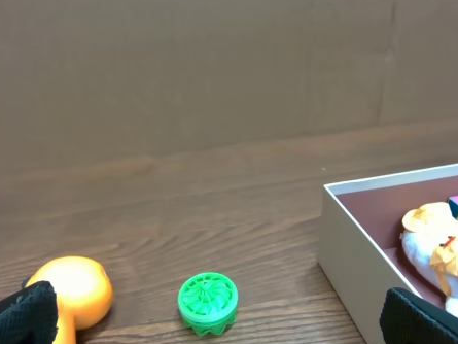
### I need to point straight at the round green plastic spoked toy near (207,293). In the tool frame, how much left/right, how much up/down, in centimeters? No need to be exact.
left: 1 cm, down: 14 cm

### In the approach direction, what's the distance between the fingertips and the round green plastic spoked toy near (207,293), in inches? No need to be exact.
6 in

